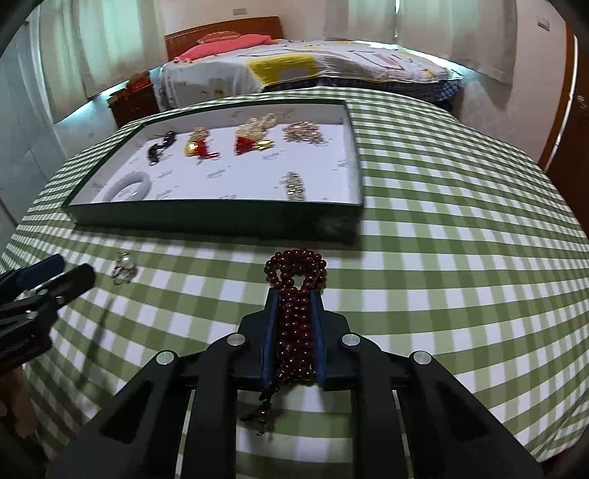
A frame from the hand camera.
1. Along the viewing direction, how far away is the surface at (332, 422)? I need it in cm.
About 8.5 cm from the camera.
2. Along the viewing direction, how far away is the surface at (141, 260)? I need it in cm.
About 15.4 cm from the camera.
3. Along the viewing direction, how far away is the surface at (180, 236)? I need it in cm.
About 16.8 cm from the camera.
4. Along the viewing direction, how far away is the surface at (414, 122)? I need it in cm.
About 29.5 cm from the camera.
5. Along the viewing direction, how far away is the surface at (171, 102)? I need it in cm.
About 146.1 cm from the camera.
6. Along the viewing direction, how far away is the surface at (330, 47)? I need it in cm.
About 85.3 cm from the camera.
